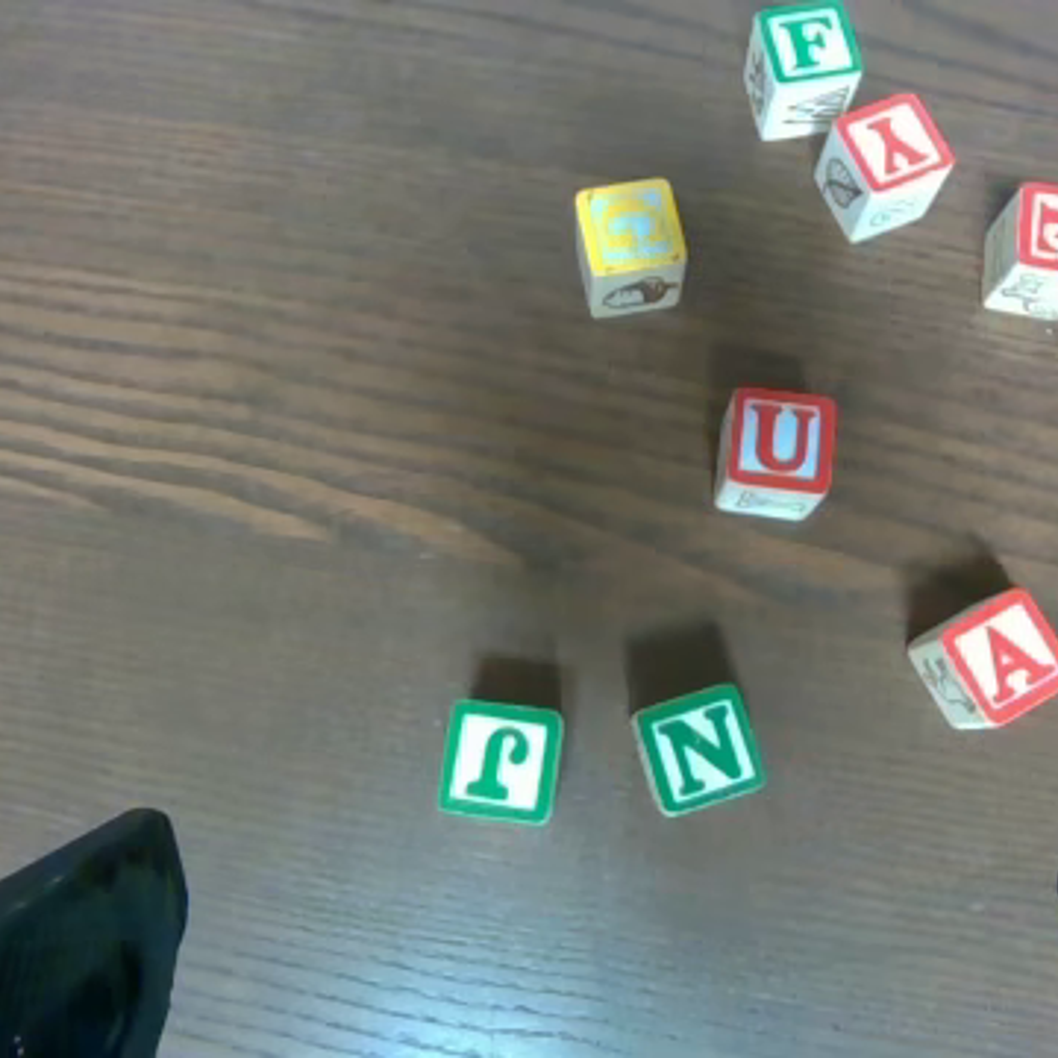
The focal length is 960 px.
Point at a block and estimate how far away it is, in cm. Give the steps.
Position in the image: (991, 653)
Opposite edges: (931, 698), (1054, 628)
Size in the image = sqrt((1054 - 931)^2 + (698 - 628)^2) = 142 px
Physical size ≈ 4.0 cm
Depth = focal length * physical size / size in the image = 960 * 4.0 / 142 = 27.0 cm
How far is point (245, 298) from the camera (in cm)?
31.9
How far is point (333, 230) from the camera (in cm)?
32.6
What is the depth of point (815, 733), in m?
0.289
